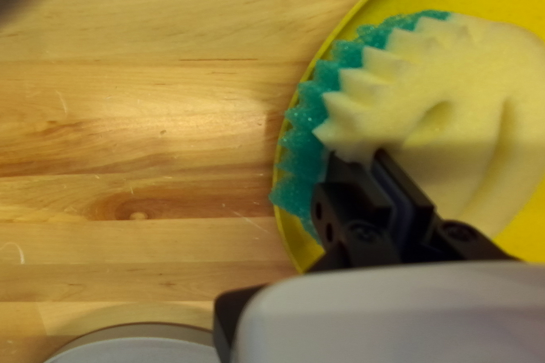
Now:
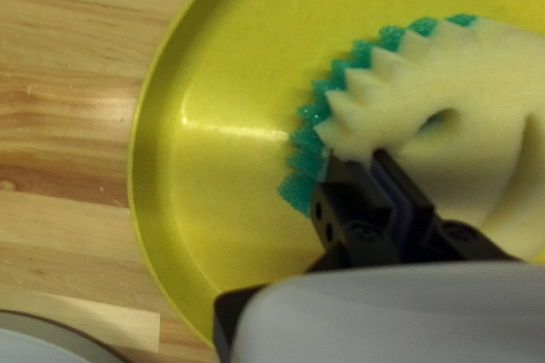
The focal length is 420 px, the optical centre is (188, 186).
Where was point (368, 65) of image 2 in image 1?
moved
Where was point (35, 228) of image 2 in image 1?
[164, 248]
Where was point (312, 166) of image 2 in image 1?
moved
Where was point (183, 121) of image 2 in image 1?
hidden
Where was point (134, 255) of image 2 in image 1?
[251, 255]
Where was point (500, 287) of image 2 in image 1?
on the gripper
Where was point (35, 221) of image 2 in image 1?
[164, 241]
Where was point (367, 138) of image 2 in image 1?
moved
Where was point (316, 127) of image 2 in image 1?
moved
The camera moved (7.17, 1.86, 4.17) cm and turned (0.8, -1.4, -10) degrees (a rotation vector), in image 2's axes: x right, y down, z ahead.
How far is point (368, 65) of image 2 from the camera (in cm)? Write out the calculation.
In image 1: it moved, so can't triangulate
Depth ≈ 15.2 cm
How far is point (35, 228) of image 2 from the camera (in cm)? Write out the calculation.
In image 1: (164, 248)
Lens distortion: small
Corrected for the turn = (164, 248) rotated by (-0.8, 1.4, 10) degrees = (163, 250)
Disparity in x = 163 - 35 = 128 px
Pixels from centre = 163 - 188 = -25 px
Depth = (focal length · move right - pixels from centre · move ahead) / disparity = (420 · 7.17 - (-25) · 4.17) / 128 = (3011.4 - (-104.25)) / 128 = 3115.65 / 128 = 24.3 cm
